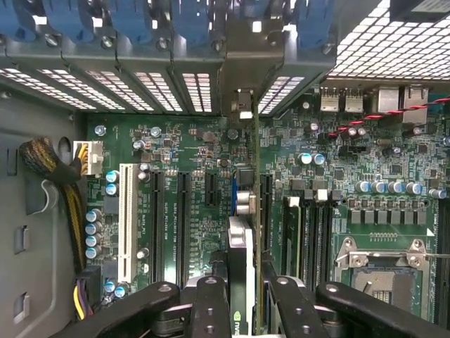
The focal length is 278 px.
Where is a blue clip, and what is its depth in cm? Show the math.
Pixel: (134, 17)
Edge pixels: (113, 24), (149, 18)
Span in the image = sqrt((149 - 113)^2 + (24 - 18)^2) = 36 px
Actual span ≈ 1.2 cm
Depth = focal length * actual span / span in the image = 278 * 1.2 / 36 = 9.3 cm
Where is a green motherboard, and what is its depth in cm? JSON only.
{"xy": [190, 147], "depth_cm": 21.0}
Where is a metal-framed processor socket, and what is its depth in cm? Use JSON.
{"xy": [372, 264], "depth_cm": 21.3}
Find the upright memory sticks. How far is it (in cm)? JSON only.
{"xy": [292, 233], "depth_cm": 19.6}
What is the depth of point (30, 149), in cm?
14.1
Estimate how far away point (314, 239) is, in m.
0.211
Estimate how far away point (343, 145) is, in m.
0.212
